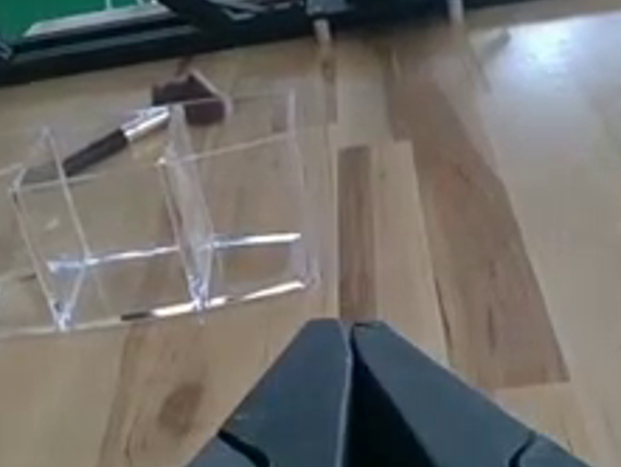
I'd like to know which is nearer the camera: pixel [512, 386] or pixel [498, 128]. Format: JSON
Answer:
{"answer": "pixel [512, 386]"}
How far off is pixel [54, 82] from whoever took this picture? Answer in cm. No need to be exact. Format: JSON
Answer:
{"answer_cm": 75}
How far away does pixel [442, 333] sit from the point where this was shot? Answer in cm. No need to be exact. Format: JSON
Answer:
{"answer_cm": 39}
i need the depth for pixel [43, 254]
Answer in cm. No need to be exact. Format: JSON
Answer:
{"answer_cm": 50}
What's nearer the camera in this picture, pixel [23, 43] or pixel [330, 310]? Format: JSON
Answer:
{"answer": "pixel [330, 310]"}
